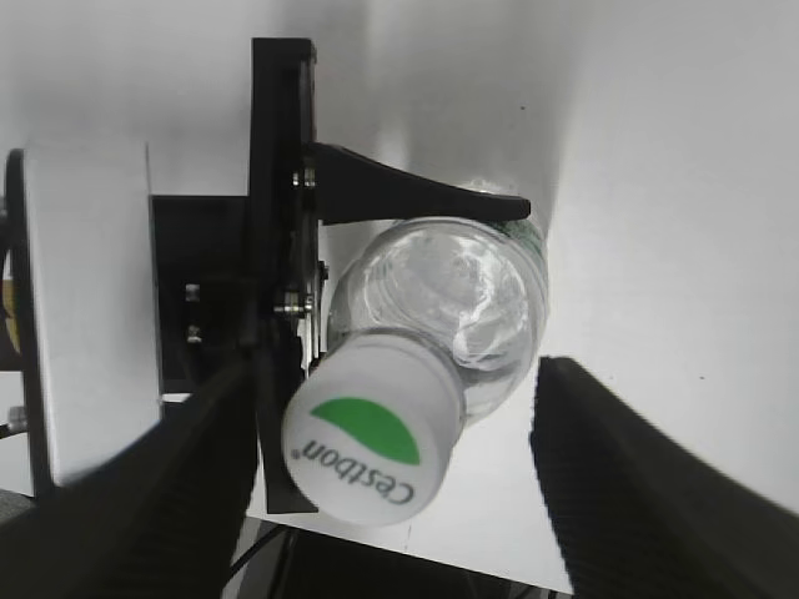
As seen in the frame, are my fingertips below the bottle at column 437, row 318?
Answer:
Yes
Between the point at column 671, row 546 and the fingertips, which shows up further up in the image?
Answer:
The fingertips
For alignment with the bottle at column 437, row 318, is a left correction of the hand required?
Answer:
No
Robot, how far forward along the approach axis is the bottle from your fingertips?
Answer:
53mm
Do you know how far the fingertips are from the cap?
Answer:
10mm
